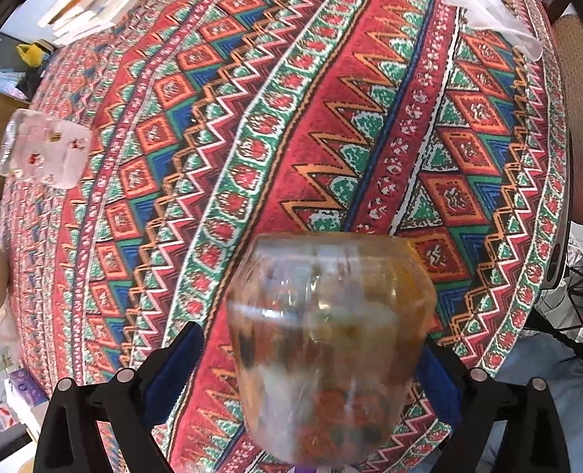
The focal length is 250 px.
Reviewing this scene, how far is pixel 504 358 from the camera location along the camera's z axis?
0.375ft

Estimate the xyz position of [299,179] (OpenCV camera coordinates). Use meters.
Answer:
(0.004, -0.032, 0.138)

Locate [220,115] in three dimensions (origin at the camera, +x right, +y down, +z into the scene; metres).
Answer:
(-0.046, -0.079, 0.146)

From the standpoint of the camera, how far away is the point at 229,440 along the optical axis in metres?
0.15

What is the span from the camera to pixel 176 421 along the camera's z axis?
0.16 m

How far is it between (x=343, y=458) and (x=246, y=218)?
0.13 meters

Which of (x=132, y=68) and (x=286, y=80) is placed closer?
(x=286, y=80)

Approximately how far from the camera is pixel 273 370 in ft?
0.24

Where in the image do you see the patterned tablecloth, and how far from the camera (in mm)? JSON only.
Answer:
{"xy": [304, 122], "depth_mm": 137}

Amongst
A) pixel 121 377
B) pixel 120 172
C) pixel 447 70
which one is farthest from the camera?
pixel 120 172

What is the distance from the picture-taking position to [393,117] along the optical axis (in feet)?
0.42

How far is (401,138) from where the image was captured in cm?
12.9

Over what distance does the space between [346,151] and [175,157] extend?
0.366ft

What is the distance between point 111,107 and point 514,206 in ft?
1.10

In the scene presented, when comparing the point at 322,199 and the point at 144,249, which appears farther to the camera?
the point at 144,249

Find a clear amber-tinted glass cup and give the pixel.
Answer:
(329, 346)

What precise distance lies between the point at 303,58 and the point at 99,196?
0.19 meters

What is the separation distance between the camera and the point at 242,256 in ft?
0.47

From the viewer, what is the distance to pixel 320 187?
0.14 m
